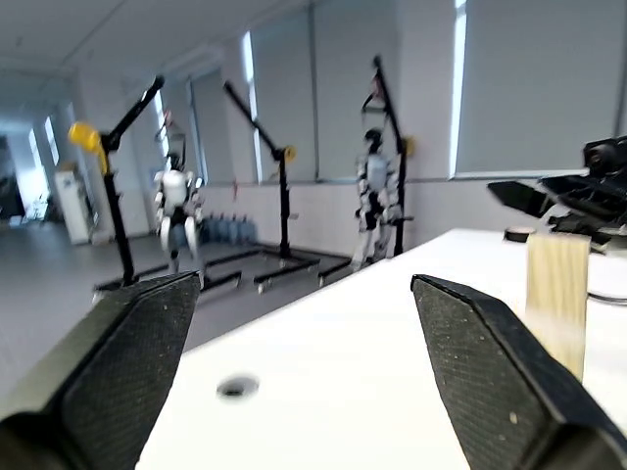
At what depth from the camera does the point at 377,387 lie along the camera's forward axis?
417 mm

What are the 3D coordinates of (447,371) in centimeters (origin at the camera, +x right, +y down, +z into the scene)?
(3.4, 2.9, 7.6)

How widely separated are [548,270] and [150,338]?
0.868 ft

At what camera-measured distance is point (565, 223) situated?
27.6 cm

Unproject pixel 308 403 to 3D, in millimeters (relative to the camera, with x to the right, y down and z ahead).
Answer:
(-7, 193, 391)

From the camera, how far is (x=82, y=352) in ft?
0.173

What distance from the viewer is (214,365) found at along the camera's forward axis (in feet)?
1.550

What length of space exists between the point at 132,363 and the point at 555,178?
366mm

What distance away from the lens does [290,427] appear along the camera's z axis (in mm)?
355

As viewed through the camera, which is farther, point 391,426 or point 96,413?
point 391,426

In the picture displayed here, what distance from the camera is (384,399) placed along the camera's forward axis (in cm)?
39.4

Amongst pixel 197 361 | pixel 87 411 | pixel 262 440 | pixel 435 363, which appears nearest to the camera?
pixel 87 411

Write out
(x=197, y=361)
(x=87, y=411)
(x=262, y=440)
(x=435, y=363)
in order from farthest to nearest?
(x=197, y=361) > (x=262, y=440) > (x=435, y=363) > (x=87, y=411)

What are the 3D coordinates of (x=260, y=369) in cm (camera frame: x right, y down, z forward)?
(-8.2, 17.4, 45.9)

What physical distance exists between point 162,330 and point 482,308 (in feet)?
0.251

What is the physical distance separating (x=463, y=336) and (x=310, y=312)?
57.5 cm

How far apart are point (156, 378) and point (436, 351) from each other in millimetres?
72

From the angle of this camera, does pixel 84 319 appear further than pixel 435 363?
No

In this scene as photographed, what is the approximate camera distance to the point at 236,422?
0.365 meters

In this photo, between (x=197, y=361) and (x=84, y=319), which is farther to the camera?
(x=197, y=361)

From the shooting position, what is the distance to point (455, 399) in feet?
0.235

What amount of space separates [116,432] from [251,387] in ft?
1.312

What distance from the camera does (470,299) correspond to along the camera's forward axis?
0.230 ft
